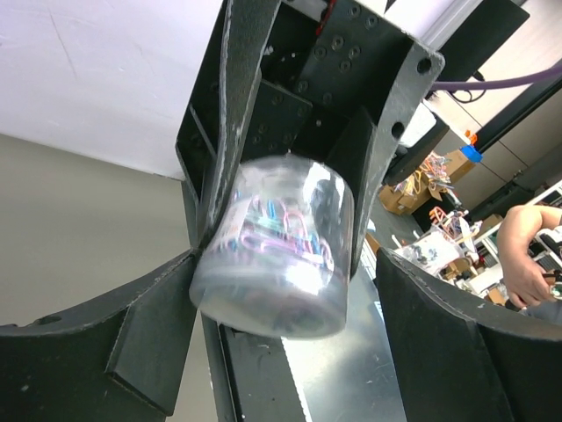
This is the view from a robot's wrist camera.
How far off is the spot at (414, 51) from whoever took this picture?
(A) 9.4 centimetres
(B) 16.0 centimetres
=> (B)
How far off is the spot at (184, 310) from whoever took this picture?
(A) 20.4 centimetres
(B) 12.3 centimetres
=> (B)
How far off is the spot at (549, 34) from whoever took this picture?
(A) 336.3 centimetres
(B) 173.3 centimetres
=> (A)
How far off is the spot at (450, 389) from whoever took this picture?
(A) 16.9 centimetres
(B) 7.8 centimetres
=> (B)
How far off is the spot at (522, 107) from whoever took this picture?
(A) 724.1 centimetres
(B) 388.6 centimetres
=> (B)
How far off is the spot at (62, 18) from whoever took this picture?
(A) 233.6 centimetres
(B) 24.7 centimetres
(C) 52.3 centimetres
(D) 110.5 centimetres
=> (C)
